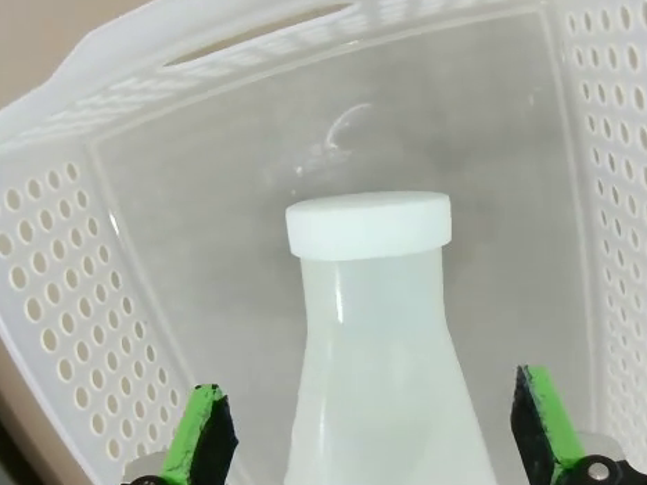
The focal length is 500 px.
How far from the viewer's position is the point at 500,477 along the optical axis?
233 millimetres

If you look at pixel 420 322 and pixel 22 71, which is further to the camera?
pixel 22 71

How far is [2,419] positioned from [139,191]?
18.4cm

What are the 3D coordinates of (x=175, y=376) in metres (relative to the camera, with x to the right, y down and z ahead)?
(-0.069, 0.060, 0.219)

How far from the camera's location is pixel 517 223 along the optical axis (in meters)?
0.187

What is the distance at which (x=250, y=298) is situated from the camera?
209 millimetres

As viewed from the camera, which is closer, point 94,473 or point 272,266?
point 94,473

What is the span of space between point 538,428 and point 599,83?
11.1 centimetres

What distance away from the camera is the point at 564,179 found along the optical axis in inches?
7.01

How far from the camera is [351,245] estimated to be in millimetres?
140

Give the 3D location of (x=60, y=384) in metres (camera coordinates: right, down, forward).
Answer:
(-0.092, 0.047, 0.153)

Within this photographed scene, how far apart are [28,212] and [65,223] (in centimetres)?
1.9

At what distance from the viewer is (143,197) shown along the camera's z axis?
0.198 meters

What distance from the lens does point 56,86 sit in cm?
11.2

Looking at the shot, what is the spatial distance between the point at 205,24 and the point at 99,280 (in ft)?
0.399

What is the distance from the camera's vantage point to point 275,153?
0.615 ft

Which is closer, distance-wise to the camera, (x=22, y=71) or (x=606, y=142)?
(x=606, y=142)

